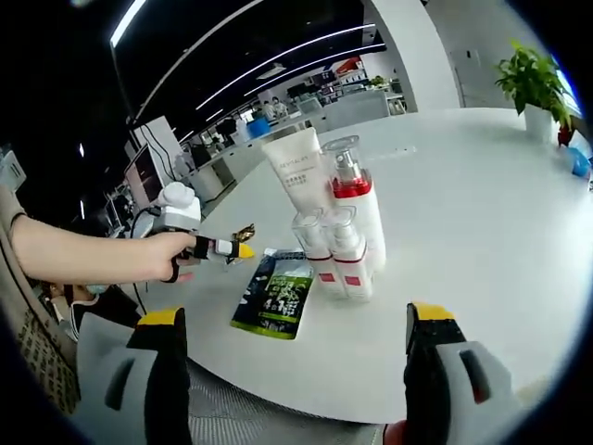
farther from camera (the spot at pixel (321, 235) vs the spot at pixel (361, 87)): The spot at pixel (361, 87)
the spot at pixel (337, 286) depth (from camera): 8 in
the spot at pixel (306, 89) / the spot at pixel (337, 286) distance: 209 in
camera range to the spot at pixel (306, 89): 166 in
measured depth of the spot at pixel (447, 183): 11 in
